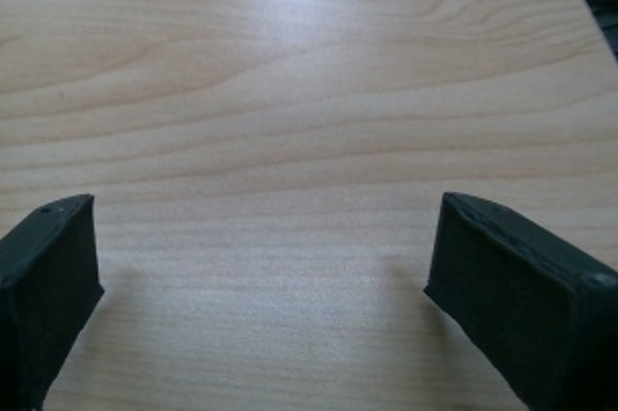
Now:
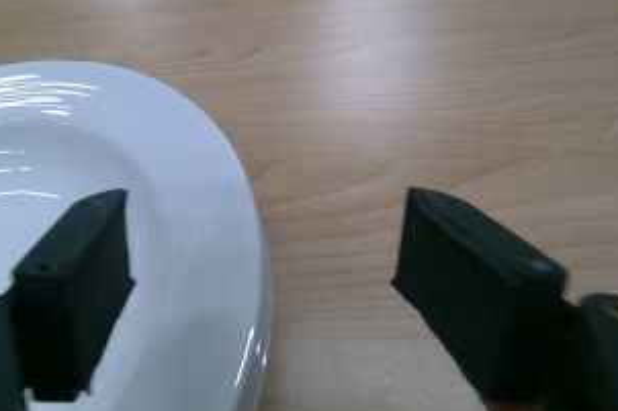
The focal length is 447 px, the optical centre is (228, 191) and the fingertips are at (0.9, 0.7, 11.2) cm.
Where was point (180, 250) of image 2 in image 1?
out of view
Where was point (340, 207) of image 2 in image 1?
[77, 100]
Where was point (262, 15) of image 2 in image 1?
out of view
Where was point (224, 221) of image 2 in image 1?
out of view
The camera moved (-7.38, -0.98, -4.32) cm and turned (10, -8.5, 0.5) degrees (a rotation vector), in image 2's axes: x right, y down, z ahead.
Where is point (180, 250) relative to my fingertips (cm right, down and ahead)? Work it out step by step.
In image 1: out of view, so can't triangulate
Depth ≈ 12.9 cm
Right of the camera = (x − centre x) × depth / focal length = (180 − 228) × 12.9 / 447 = -1.4 cm
Down from the camera = (y − centre y) × depth / focal length = (250 − 191) × 12.9 / 447 = 1.7 cm
From the fingertips = (right, down, depth) − fingertips = (-1.4, 1.7, 12.9) − (0.9, 0.7, 11.2) = (-2.3, 1.0, 1.7) cm
Between the fingers? maybe
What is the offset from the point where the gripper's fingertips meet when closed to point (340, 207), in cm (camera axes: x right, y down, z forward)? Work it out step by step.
In image 1: (77, 100)
Lens distortion: small
Without the rotation = (77, 100) rotated by (-10, 8.5, -0.5) degrees = (150, 182)
Shift in x = 150 − 340 = -190 px
Pixels from centre = 150 − 228 = -78 px
Depth = (focal length × move right − pixels from centre × move ahead) / shift = (447 × (-7.38) − (-78) × (-4.32)) / (-190) = (-3298.86 − 336.96) / (-190) = -3635.82 / (-190) = 19.1 cm
Right of the camera = (x − centre x) × depth / focal length = (340 − 228) × 19.1 / 447 = 4.8 cm
Down from the camera = (y − centre y) × depth / focal length = (207 − 191) × 19.1 / 447 = 0.7 cm
From the fingertips = (right, down, depth) − fingertips = (4.8, 0.7, 19.1) − (0.9, 0.7, 11.2) = (3.9, 0.0, 7.9) cm
Between the fingers? no
